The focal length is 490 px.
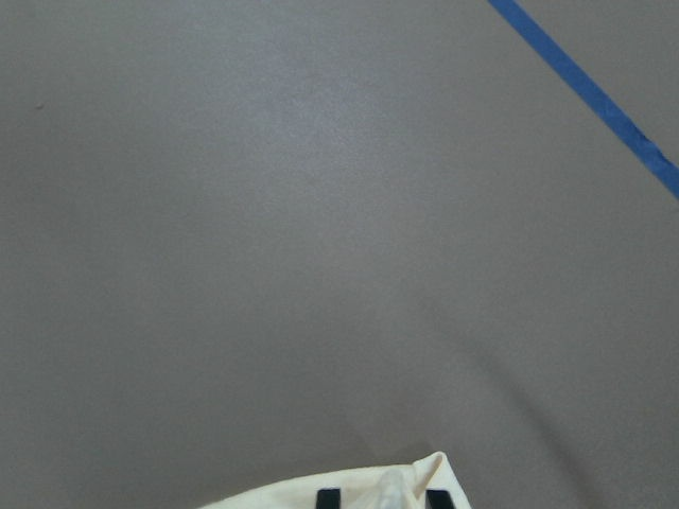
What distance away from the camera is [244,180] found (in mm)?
234

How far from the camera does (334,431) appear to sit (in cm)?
20.6

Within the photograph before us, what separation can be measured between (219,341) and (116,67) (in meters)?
0.153

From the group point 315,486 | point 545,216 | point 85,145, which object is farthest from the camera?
point 85,145

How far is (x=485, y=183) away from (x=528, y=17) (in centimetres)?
9.0

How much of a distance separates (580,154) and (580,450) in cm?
12.8

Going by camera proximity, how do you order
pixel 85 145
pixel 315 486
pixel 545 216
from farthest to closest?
1. pixel 85 145
2. pixel 545 216
3. pixel 315 486

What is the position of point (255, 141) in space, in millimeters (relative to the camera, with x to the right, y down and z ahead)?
(-42, -54, 238)

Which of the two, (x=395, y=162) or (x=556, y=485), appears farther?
(x=395, y=162)

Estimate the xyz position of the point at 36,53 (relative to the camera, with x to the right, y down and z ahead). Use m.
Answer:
(-0.161, -0.106, 0.259)

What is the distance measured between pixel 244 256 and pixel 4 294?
11.6 cm

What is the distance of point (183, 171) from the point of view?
0.238m

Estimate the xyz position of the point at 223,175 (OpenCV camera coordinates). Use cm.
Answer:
(-5.6, -3.7, 23.6)

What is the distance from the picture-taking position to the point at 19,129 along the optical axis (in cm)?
25.0

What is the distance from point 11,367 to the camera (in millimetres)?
224

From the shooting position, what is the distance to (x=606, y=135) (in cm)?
22.4

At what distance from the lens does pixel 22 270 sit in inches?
9.19

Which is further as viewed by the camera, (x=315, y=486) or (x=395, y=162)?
(x=395, y=162)

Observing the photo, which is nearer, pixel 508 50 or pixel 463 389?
pixel 463 389

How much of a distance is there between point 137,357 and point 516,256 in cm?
17.4

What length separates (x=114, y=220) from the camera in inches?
9.26

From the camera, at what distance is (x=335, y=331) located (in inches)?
8.48

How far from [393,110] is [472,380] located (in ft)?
0.423
